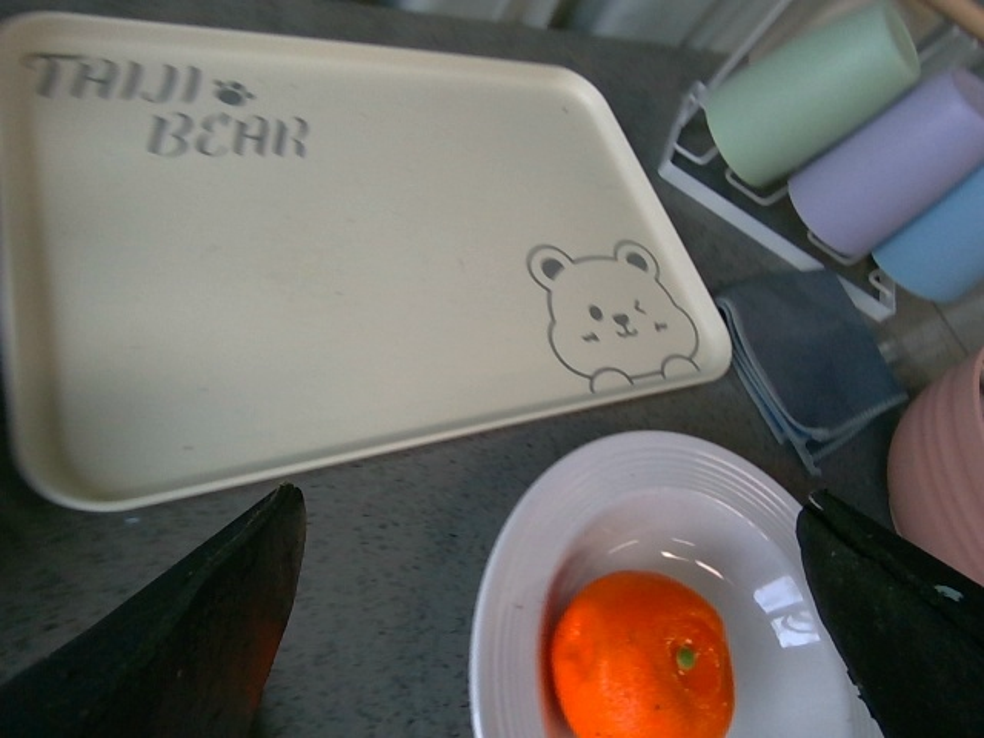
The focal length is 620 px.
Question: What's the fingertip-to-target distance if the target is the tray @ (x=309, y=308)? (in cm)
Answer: 23.5 cm.

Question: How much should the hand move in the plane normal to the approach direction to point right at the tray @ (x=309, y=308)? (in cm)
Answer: Left by 9.9 cm, then down by 5.4 cm.

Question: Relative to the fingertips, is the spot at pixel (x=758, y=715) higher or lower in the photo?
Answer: Lower.

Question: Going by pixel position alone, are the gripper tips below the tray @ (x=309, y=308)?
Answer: Yes.

